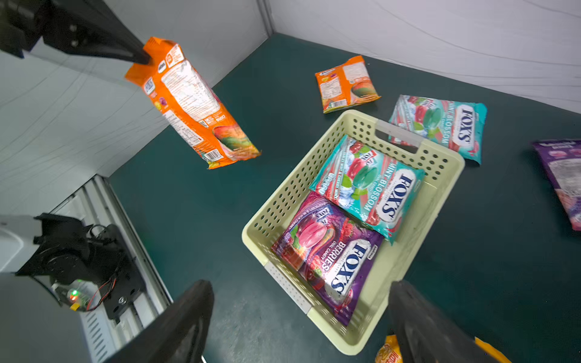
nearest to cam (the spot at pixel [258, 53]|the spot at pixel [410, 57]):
The spot at pixel [410, 57].
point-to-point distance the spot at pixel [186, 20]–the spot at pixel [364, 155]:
0.624 meters.
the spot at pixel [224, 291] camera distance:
0.390 meters.
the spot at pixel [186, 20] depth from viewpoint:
0.586 meters.
